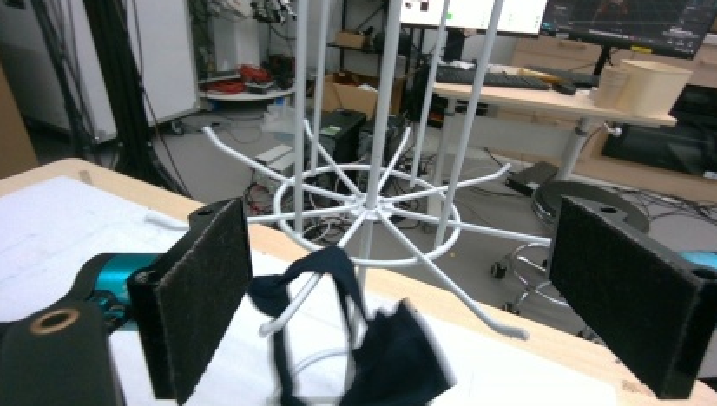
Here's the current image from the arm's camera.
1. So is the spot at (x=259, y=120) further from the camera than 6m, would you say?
nope
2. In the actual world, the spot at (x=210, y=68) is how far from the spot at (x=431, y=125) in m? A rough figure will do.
1.7m
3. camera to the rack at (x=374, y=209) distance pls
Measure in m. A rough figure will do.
0.2m
